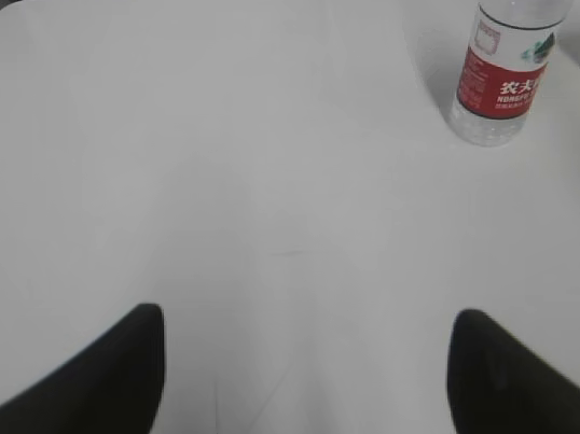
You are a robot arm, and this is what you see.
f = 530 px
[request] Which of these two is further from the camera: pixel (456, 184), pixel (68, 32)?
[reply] pixel (68, 32)
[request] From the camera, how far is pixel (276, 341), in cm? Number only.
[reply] 36.1
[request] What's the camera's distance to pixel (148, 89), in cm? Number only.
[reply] 52.9
